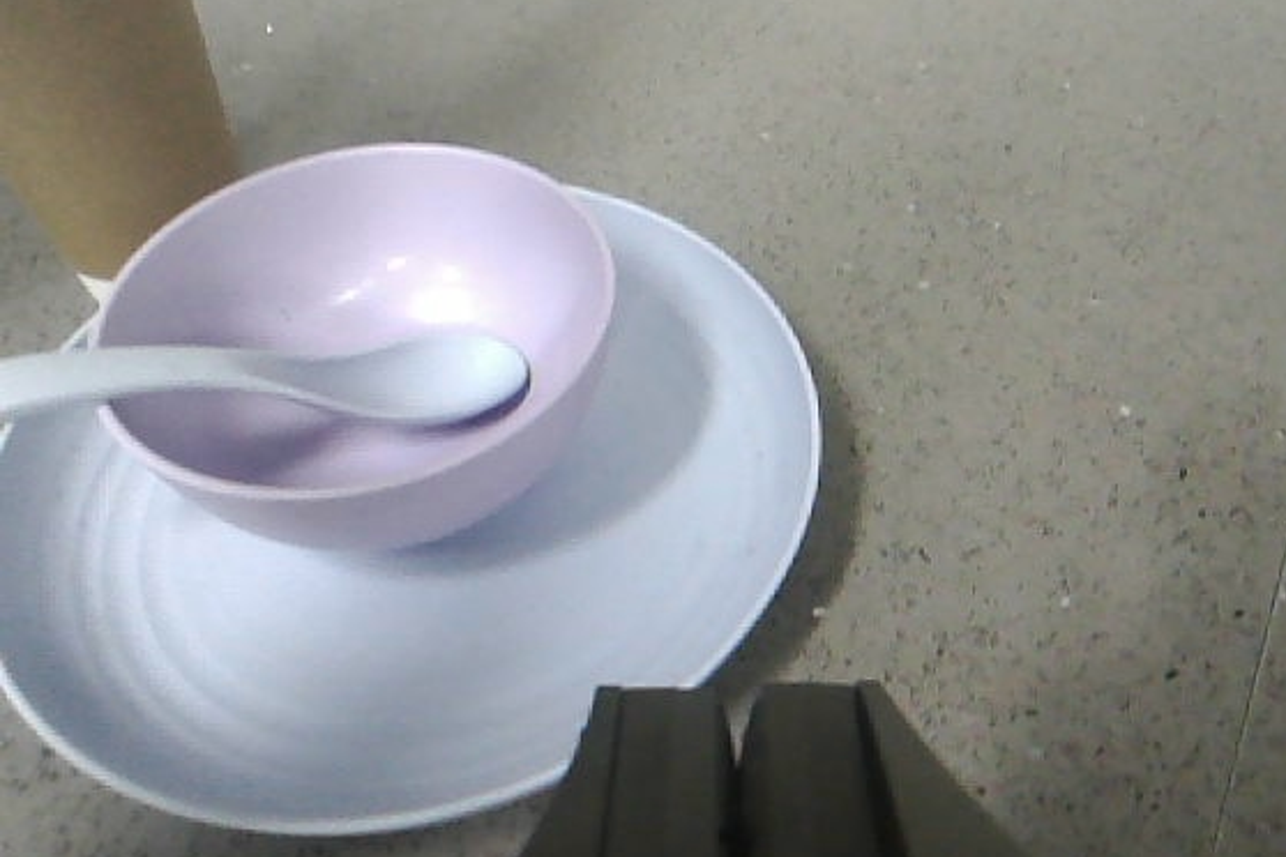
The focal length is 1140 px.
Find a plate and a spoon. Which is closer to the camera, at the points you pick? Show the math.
Plate: pixel (243, 680), depth ≈ 28.7 cm
Spoon: pixel (448, 376), depth ≈ 34.0 cm
Depths: 28.7 < 34.0
Answer: plate
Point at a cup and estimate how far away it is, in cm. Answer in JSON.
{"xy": [116, 132], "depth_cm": 33.4}
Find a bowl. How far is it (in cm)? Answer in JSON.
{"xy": [346, 249], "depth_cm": 34.8}
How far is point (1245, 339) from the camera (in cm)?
38.0
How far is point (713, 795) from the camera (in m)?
0.09
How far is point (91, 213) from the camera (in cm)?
35.3
